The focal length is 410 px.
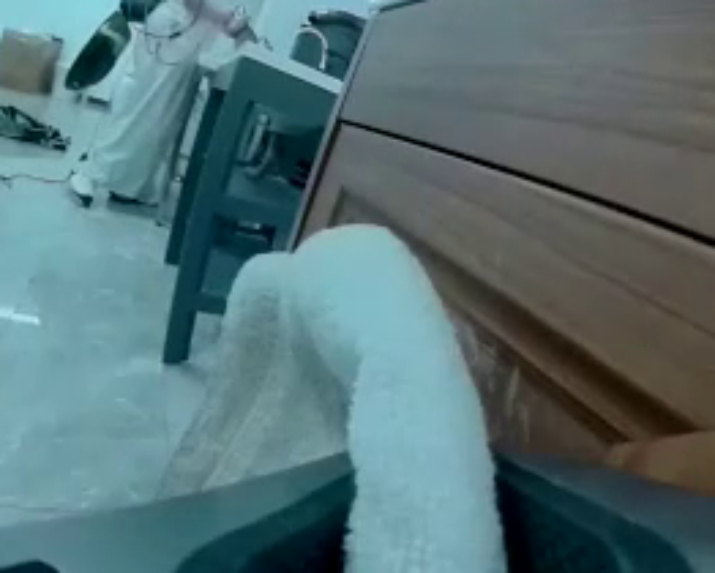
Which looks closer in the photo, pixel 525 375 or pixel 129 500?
pixel 525 375

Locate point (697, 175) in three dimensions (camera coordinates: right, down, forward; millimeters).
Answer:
(77, -24, 72)

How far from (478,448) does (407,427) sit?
15 millimetres

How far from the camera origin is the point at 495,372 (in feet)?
0.408

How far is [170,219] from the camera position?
2.068 meters

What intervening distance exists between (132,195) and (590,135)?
7.549ft

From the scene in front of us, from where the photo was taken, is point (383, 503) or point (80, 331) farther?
point (80, 331)

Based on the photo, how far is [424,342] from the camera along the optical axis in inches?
3.48

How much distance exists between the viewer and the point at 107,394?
35.79 inches

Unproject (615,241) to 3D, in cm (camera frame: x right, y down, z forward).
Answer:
(6.5, -1.0, 9.1)

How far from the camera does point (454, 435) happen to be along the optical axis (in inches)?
2.92

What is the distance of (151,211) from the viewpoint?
2102mm

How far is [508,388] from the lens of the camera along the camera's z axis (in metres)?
0.119

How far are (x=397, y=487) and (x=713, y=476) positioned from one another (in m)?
0.070

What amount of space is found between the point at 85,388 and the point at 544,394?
1.060 m

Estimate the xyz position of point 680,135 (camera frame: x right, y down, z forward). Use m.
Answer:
(0.077, -0.036, 0.075)

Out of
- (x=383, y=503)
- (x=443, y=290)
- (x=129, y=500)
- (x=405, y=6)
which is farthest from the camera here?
(x=129, y=500)

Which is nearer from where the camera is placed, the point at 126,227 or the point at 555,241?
the point at 555,241

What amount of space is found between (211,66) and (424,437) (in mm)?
2081

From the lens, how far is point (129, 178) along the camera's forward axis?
1.934m

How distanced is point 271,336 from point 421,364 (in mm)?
59

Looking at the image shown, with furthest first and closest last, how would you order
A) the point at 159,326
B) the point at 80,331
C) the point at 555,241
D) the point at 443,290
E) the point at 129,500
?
the point at 159,326 > the point at 80,331 > the point at 129,500 > the point at 443,290 > the point at 555,241

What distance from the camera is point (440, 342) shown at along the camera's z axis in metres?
0.090
